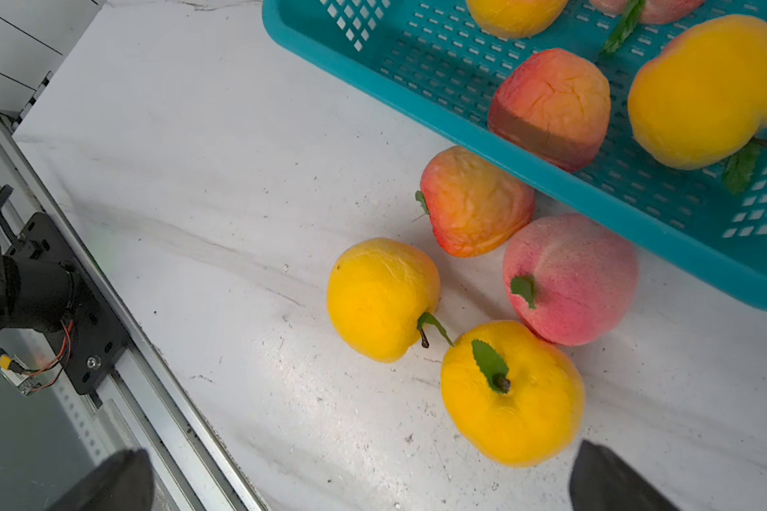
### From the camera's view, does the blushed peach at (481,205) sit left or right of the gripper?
right

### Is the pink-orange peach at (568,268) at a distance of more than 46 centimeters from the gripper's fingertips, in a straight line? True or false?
false

